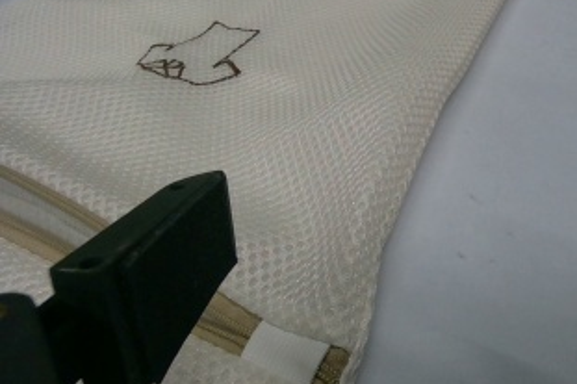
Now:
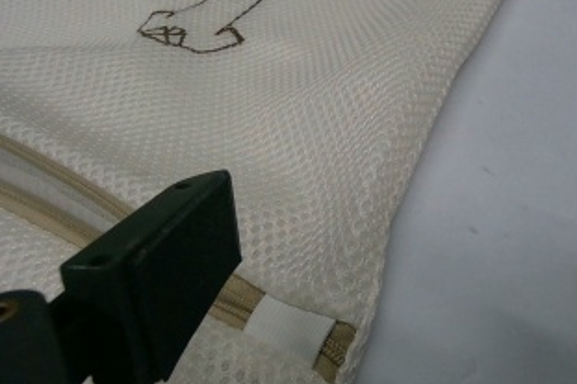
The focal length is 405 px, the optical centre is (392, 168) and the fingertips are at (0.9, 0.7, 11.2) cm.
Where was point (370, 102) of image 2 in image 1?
[362, 134]
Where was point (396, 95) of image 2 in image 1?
[386, 127]
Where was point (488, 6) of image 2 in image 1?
[473, 41]
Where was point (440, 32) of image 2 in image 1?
[428, 66]
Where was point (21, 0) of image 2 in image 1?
[23, 34]
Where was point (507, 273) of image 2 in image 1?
[495, 297]
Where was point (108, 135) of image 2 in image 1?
[109, 166]
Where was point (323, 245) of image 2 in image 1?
[318, 272]
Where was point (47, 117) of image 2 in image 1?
[49, 149]
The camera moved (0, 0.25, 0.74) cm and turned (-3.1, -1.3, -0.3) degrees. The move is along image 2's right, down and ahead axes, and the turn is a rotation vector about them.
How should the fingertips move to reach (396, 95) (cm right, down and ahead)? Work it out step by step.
Match in image 1: (386, 127)
Lens distortion: small
With the camera's turn undone = (386, 127) rotated by (3.1, 1.3, 0.3) degrees = (395, 105)
Parallax in y = 105 - 95 = 10 px
Pixels from centre = 105 - 168 = -63 px
Depth = (focal length · move down - pixels from centre · move ahead) / parallax = (405 · 0.25 - (-63) · 0.74) / 10 = (101.25 - (-46.62)) / 10 = 147.87 / 10 = 14.8 cm
Right of the camera = (x - centre x) · depth / focal length = (396 - 392) · 14.8 / 405 = 0.1 cm
Down from the camera = (y - centre y) · depth / focal length = (95 - 168) · 14.8 / 405 = -2.7 cm
From the fingertips = (right, down, depth) - fingertips = (0.1, -2.7, 14.8) - (0.9, 0.7, 11.2) = (-0.8, -3.4, 3.6) cm
Is that point where the fingertips would close? no
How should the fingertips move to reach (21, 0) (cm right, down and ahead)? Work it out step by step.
Match in image 1: (23, 34)
Lens distortion: small
With the camera's turn undone = (23, 34) rotated by (3.1, 1.3, 0.3) degrees = (33, 10)
Parallax in x = 33 - 21 = 12 px
Pixels from centre = 33 - 392 = -359 px
Depth = (focal length · move right - pixels from centre · move ahead) / parallax = (405 · 0 - (-359) · 0.74) / 12 = (0 - (-265.66)) / 12 = 265.66 / 12 = 22.1 cm
Right of the camera ≈ -20.4 cm
Down from the camera ≈ -9.3 cm
From the fingertips = (right, down, depth) - fingertips = (-20.4, -9.3, 22.1) - (0.9, 0.7, 11.2) = (-21.3, -10.0, 10.9) cm
Is that point where the fingertips would close? no
